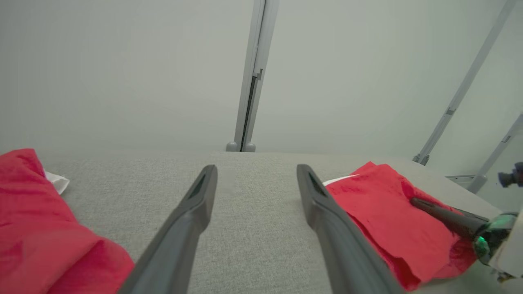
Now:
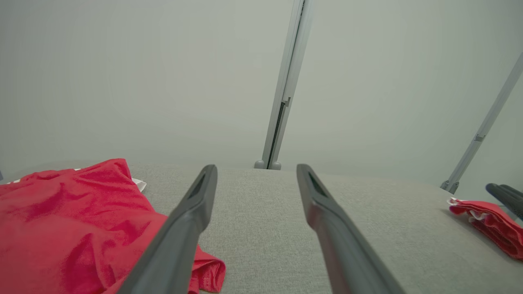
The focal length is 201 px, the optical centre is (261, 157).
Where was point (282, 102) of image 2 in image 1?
[254, 75]
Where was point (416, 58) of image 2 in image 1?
[395, 27]
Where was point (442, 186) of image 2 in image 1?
[414, 159]
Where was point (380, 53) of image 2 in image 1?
[358, 20]
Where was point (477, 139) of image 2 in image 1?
[448, 112]
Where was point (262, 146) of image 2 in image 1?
[233, 126]
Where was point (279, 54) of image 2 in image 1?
[247, 17]
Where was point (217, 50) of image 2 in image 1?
[172, 10]
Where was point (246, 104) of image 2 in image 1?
[211, 77]
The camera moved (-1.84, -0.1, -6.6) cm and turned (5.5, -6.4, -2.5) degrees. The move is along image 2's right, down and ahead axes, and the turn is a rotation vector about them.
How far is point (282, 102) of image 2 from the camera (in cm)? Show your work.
Same point in image 1: (254, 75)
Lens distortion: small
Without the rotation = (254, 75) rotated by (-5.5, 6.4, 2.5) degrees = (279, 97)
Parallax in y = 97 - 102 = -5 px, too small to triangulate
Depth by eye ≈ 73.9 cm
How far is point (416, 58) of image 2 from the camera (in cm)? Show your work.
Same point in image 1: (395, 27)
Lens distortion: too large to triangulate
Depth by eye ≈ 73.9 cm
